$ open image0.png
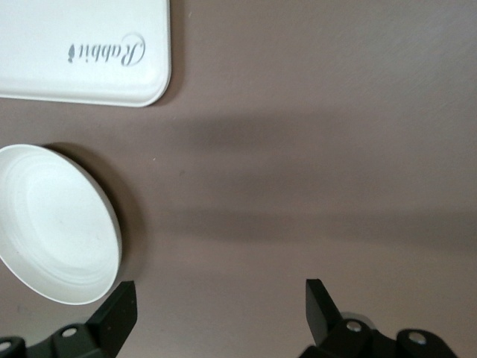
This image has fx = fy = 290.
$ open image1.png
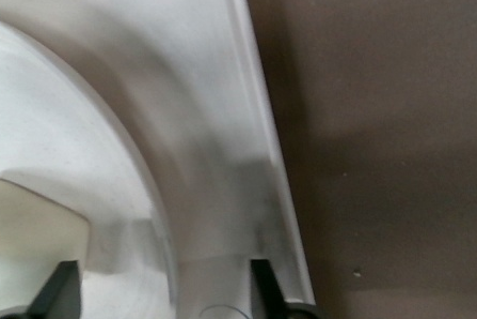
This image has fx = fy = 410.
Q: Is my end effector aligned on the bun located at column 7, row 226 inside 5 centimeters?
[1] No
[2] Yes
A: [1]
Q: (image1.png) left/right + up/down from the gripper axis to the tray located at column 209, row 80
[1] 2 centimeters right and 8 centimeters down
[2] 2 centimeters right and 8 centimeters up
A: [2]
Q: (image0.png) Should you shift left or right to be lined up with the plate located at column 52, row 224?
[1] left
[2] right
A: [1]
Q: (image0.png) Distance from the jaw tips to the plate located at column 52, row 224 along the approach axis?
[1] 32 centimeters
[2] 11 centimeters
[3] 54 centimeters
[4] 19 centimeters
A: [4]
